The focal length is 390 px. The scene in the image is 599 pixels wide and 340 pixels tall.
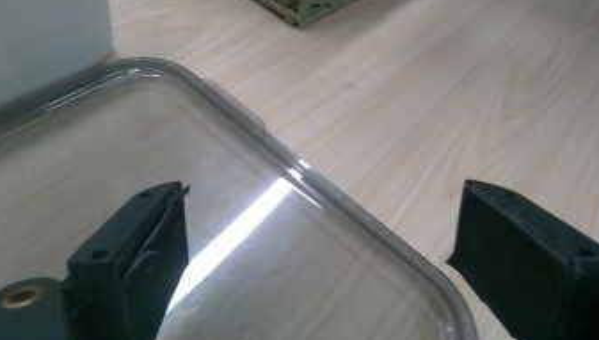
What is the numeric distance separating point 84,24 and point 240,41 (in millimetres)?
86

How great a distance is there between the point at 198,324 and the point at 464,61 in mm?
236

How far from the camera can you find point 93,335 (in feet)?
0.22

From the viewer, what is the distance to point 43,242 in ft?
0.44

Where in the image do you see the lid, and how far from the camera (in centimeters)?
(404, 251), 16.3 centimeters

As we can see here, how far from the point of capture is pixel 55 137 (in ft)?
0.52

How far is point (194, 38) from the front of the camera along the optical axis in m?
0.22

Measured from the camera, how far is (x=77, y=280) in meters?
0.06

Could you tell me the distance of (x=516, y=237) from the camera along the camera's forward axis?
0.07 m

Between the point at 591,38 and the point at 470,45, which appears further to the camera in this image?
the point at 591,38

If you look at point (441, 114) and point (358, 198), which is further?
point (441, 114)

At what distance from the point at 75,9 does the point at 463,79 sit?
0.719 ft

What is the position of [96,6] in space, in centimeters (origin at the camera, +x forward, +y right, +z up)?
(16.7, -8.9, 7.2)

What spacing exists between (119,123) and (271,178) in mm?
73

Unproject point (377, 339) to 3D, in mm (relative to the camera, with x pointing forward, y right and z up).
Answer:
(140, 28, -62)

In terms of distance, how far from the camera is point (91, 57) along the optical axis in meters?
0.18

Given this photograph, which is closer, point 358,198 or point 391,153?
point 358,198

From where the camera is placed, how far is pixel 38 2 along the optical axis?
14.2 centimetres
